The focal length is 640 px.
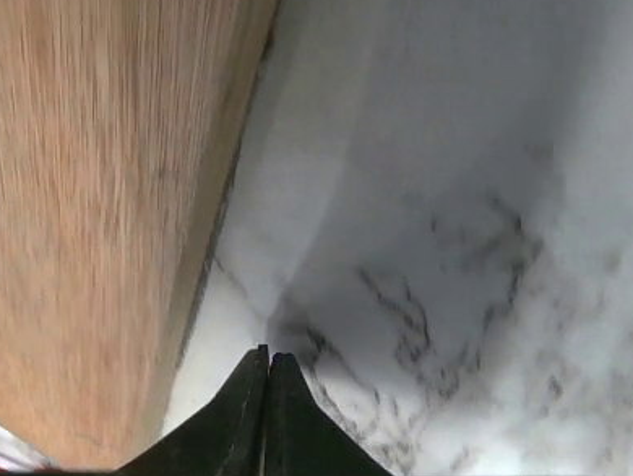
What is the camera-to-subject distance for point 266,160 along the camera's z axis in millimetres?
119

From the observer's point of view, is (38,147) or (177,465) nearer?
(177,465)

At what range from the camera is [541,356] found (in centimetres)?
11.9

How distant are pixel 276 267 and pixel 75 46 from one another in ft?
0.19

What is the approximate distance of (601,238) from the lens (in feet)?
0.33

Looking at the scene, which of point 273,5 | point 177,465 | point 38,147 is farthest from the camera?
point 38,147

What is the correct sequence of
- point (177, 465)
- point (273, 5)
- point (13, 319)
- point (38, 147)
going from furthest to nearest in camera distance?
point (13, 319)
point (38, 147)
point (273, 5)
point (177, 465)

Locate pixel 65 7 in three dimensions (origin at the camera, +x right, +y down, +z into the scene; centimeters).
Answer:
(-3.9, -3.5, 9.9)

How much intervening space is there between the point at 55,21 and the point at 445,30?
0.198 ft

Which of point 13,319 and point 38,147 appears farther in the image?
point 13,319

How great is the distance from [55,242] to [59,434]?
0.319 ft

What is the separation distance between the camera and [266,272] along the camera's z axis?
137 mm

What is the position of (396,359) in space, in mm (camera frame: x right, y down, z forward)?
(17, 26, 136)

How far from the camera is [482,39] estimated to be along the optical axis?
0.299ft

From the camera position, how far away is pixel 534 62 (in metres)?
0.09

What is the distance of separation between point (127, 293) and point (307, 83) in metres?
0.06

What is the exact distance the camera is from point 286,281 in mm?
136

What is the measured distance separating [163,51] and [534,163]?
0.06m

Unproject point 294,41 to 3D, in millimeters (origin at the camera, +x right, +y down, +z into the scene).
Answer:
(-4, -31, 103)

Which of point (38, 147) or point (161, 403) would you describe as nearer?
point (38, 147)

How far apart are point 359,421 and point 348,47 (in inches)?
3.64

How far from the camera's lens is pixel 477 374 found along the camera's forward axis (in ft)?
0.42

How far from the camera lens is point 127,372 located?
0.16 metres
